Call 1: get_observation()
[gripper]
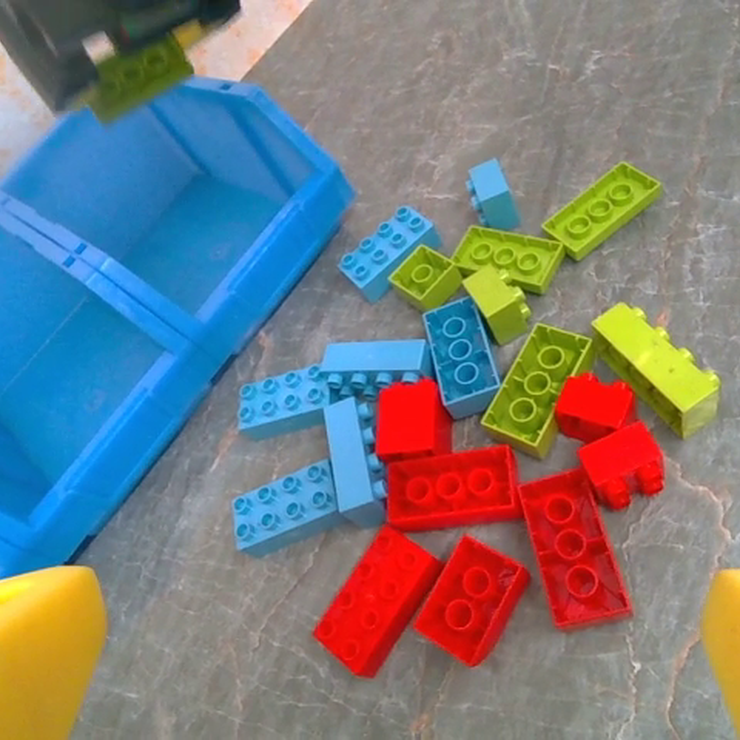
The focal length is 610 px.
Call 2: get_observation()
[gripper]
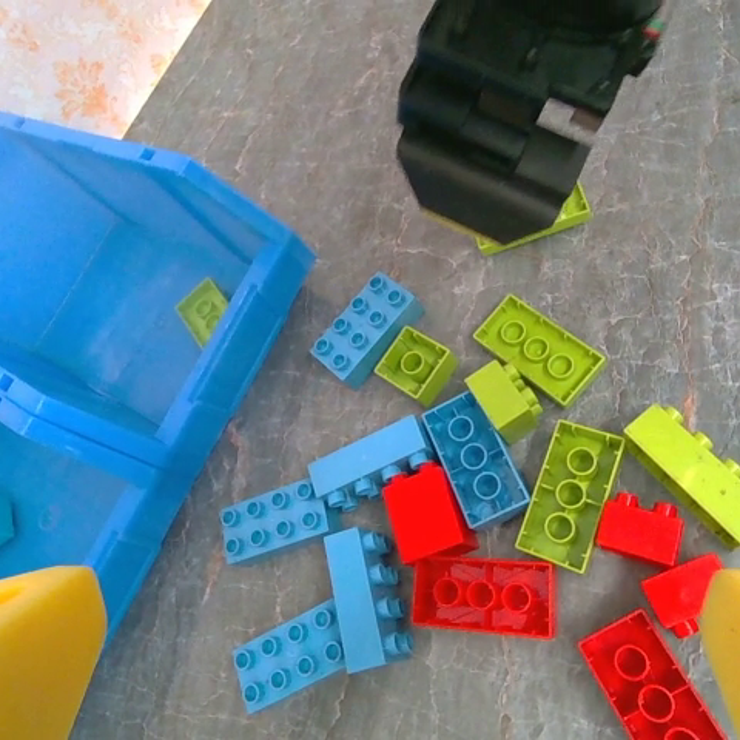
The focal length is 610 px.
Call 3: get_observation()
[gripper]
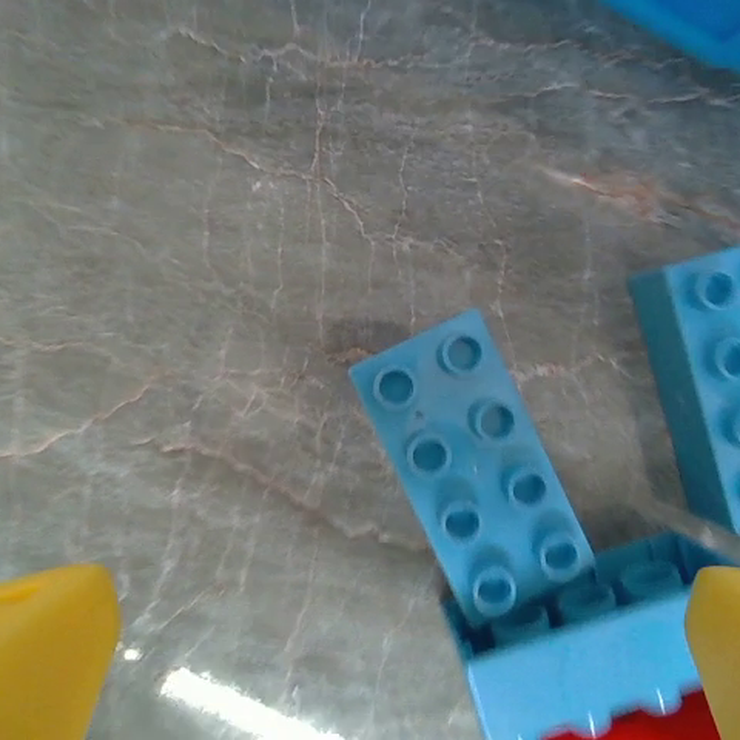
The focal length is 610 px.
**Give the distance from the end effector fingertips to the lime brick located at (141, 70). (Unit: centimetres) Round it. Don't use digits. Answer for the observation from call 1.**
Thirty-one centimetres.

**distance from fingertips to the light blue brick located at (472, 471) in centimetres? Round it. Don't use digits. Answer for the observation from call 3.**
Four centimetres.

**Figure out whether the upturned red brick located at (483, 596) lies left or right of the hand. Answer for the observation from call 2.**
Right.

